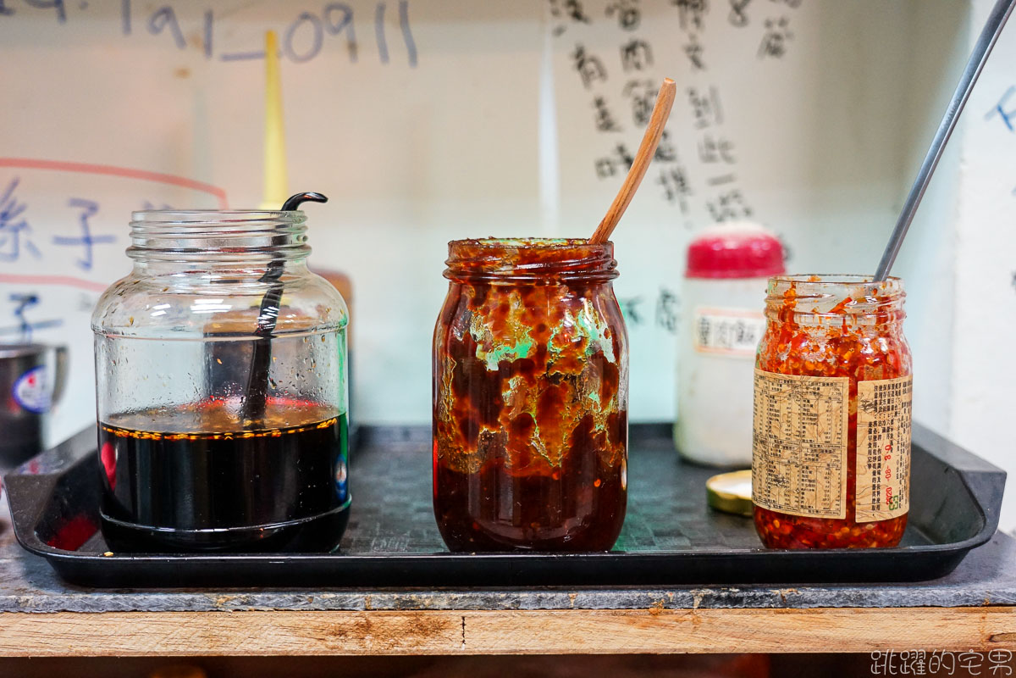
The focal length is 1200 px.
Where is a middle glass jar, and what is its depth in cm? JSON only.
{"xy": [530, 397], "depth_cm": 49.6}
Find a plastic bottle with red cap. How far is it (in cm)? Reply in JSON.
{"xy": [722, 340], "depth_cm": 68.9}
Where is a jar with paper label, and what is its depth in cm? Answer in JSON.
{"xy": [831, 414], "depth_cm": 50.0}
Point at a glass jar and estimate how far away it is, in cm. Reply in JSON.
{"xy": [223, 387], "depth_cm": 53.5}
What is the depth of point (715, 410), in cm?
69.2
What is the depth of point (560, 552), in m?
0.500
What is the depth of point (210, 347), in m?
0.541
